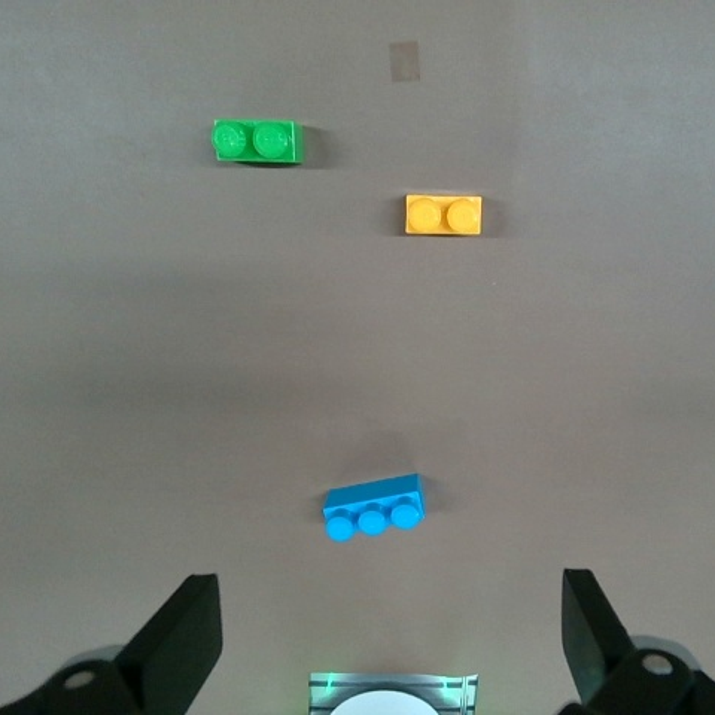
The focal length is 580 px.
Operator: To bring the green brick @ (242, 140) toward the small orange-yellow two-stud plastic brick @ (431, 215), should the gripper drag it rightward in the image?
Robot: Yes
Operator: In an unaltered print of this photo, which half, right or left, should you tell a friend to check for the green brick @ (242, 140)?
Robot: Left
